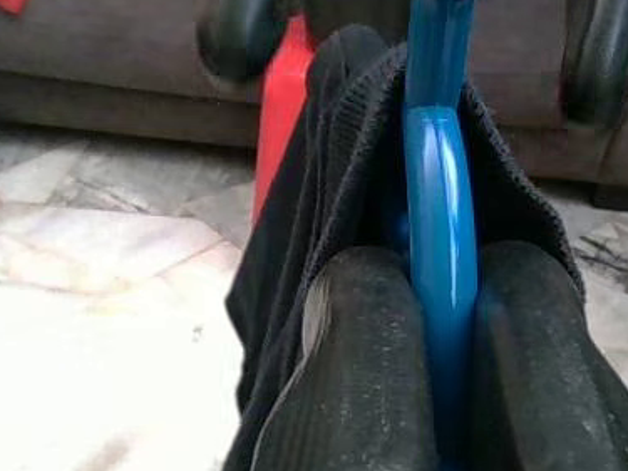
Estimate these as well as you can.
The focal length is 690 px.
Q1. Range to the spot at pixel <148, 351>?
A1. 1094 millimeters

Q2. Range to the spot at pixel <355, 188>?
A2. 104 millimeters

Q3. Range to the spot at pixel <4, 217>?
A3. 1331 millimeters

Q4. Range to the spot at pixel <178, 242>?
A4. 1309 millimeters

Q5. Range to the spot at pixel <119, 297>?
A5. 1184 millimeters

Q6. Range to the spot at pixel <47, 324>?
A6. 1126 millimeters

